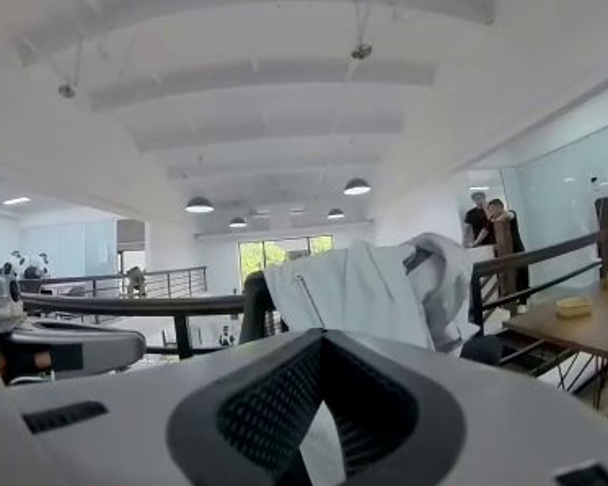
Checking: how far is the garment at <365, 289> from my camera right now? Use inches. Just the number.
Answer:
9.0
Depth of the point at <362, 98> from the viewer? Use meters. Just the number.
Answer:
3.877
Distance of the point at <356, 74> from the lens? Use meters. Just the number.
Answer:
3.230
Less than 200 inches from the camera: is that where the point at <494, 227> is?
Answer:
Yes
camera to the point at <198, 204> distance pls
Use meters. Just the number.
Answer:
5.353
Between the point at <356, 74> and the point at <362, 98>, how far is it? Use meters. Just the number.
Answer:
0.693
